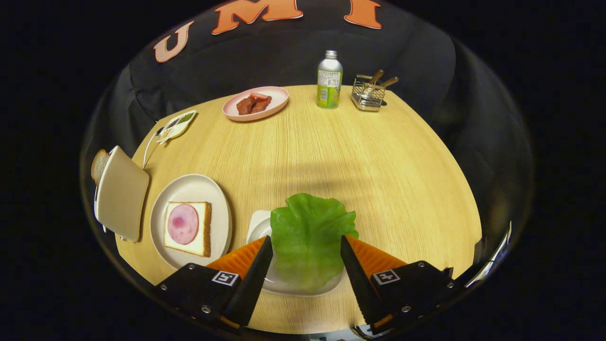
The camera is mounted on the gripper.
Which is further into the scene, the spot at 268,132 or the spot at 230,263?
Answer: spot at 268,132
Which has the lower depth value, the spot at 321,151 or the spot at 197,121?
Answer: spot at 321,151
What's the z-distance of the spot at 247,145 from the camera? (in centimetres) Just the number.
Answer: 31.1
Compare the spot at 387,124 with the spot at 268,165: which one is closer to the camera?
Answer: spot at 268,165
